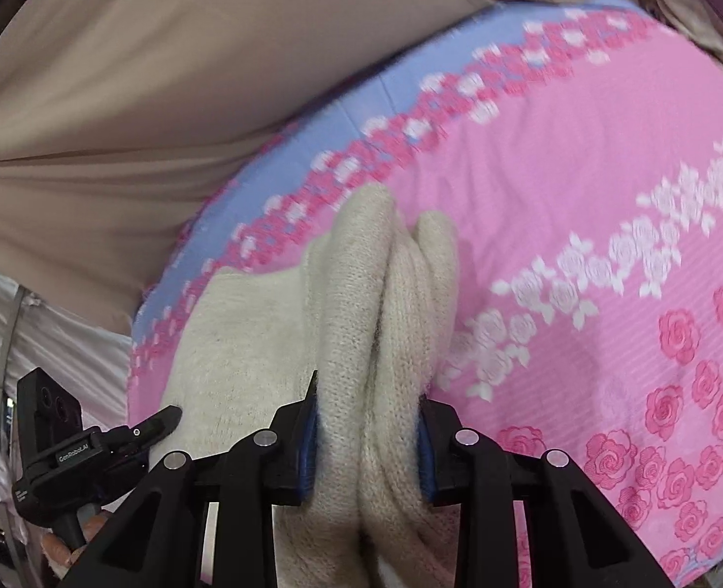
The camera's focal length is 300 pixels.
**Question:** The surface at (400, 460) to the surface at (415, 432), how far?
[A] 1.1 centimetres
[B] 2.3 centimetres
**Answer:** [A]

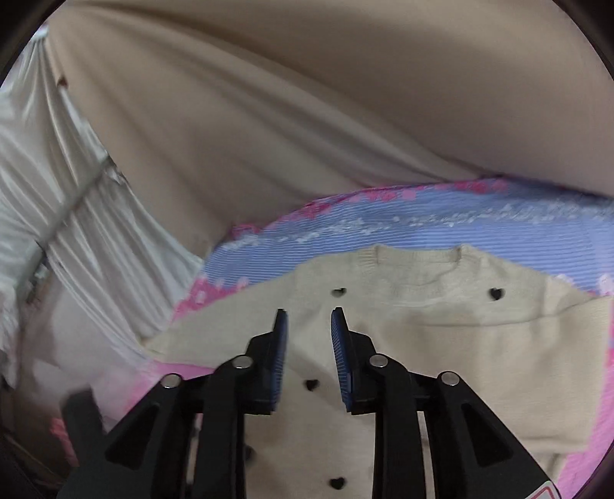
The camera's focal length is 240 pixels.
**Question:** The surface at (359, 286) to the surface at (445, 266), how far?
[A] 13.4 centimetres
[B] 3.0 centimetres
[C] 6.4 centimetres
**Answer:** [A]

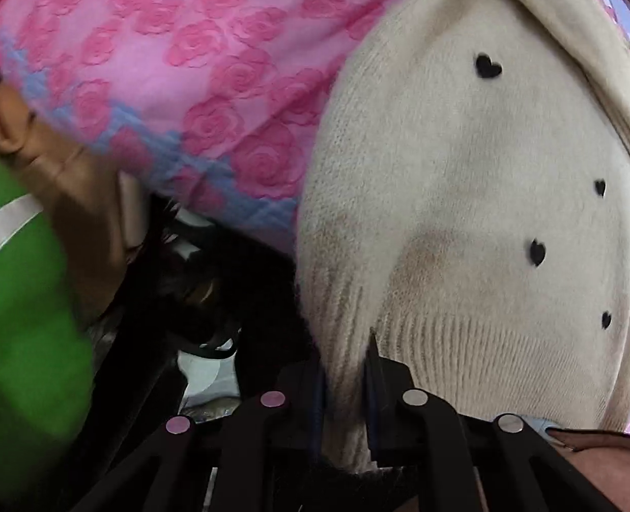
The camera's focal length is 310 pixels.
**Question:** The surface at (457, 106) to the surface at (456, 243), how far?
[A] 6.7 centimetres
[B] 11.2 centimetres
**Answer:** [A]

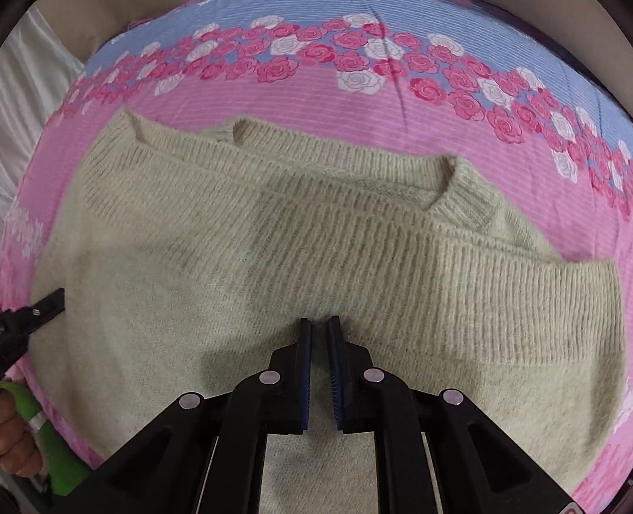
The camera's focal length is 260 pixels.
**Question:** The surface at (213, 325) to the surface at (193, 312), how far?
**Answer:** 1.4 centimetres.

